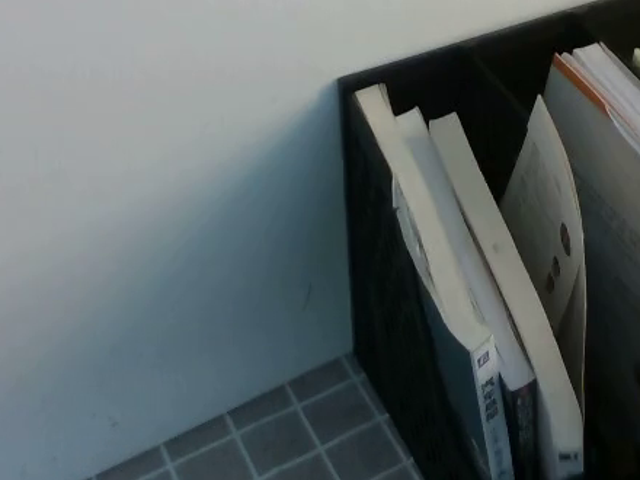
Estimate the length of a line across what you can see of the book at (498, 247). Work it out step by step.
Physical size ~ 21.7 cm
Endpoints: (456, 115), (571, 477)
Size in the image = sqrt((571 - 456)**2 + (477 - 115)**2) = 380 px
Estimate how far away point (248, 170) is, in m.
0.53
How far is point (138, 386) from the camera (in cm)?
60.7
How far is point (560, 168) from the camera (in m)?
0.49
